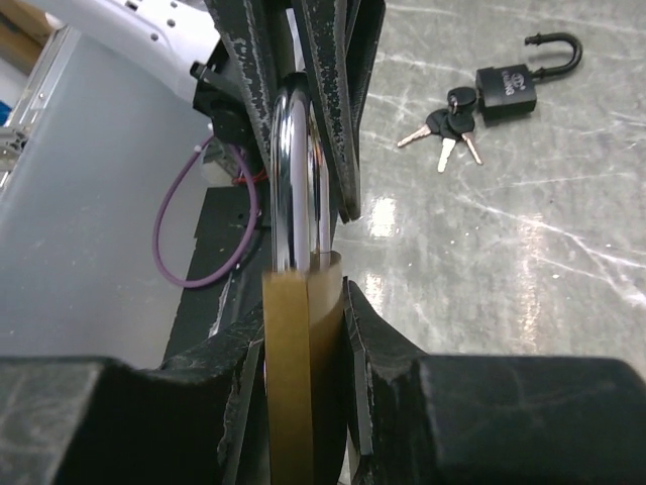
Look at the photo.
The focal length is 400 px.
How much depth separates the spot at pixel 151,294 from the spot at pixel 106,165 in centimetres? 10.8 cm
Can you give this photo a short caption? Robot grippers at work on a padlock
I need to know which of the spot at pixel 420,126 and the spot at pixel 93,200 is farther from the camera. the spot at pixel 93,200
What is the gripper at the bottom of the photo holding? A brass padlock
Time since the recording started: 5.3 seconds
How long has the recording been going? It has been going for 5.3 seconds.
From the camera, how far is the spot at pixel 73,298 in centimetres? 47.9 cm
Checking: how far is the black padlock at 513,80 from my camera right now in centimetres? 38.3 cm
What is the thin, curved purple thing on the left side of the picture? A cable
